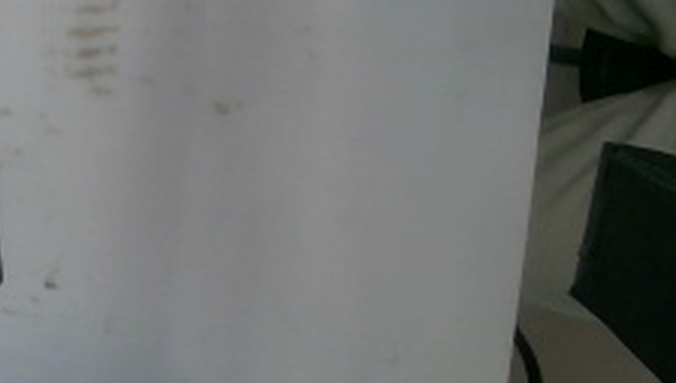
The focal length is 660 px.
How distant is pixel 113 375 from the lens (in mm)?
373

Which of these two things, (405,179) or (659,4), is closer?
(405,179)

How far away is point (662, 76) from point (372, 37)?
0.331 m

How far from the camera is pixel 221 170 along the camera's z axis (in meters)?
0.352

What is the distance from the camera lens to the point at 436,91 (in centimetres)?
34.8

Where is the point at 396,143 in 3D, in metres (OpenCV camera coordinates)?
(0.029, -0.026, 0.352)

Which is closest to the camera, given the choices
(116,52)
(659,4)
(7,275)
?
(116,52)

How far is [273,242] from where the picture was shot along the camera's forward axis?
0.360 m

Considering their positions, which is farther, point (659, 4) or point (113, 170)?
point (659, 4)

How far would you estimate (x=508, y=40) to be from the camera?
344 mm

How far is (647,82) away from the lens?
0.576 meters

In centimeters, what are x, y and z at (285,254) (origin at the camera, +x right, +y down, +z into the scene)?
(-3.0, 3.4, 36.2)

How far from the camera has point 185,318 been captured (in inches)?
14.47

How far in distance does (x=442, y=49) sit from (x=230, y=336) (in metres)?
0.192

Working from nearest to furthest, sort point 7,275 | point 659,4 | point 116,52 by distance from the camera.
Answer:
point 116,52
point 7,275
point 659,4

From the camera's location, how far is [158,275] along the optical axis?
36.3 centimetres

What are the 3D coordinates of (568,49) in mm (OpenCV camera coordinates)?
(192, -121, 588)

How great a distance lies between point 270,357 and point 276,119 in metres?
0.134

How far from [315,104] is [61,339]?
0.201 metres

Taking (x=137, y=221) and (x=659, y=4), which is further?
(x=659, y=4)

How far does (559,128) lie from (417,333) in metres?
0.242

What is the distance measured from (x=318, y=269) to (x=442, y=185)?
0.079m

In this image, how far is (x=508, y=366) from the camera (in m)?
0.376
